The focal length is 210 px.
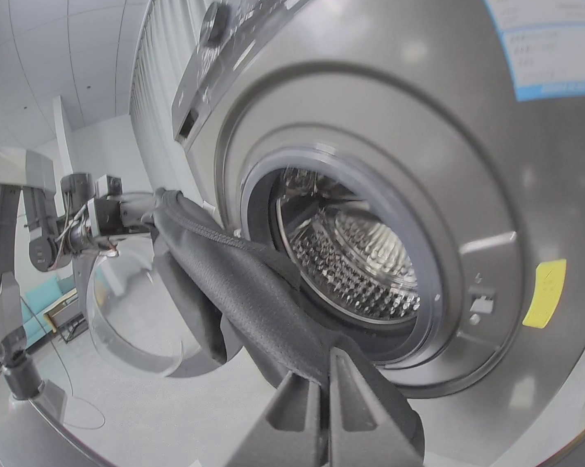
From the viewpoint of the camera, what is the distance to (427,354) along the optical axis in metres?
0.18

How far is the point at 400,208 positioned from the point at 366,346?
0.25 metres

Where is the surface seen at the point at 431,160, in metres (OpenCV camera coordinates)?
(0.090, -0.049, 0.118)

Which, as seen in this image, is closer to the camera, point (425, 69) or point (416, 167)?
point (425, 69)

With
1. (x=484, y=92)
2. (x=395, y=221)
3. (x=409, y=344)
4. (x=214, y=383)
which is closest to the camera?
(x=484, y=92)

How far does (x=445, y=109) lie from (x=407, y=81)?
0.03 m

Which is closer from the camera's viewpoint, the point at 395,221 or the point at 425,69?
the point at 425,69

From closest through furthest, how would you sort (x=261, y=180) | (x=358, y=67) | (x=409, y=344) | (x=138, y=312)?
1. (x=358, y=67)
2. (x=409, y=344)
3. (x=261, y=180)
4. (x=138, y=312)

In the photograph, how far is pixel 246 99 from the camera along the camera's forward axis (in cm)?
21.9

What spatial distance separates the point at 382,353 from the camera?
0.26 m

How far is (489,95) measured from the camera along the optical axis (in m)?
0.07

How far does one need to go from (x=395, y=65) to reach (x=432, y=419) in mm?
438

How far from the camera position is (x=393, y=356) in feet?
0.76

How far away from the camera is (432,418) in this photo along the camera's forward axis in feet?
0.70

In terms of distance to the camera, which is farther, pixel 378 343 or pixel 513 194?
pixel 378 343

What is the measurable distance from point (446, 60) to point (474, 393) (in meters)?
0.31

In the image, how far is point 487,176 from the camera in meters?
0.09

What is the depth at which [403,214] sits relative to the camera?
5.83 inches

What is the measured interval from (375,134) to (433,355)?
23.2 cm

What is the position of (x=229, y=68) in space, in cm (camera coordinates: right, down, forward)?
(-7.8, -19.0, 20.7)

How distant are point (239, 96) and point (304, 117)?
0.10 meters

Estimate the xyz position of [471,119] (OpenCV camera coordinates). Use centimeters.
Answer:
(9.9, -6.6, 8.5)

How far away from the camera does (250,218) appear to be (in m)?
0.35
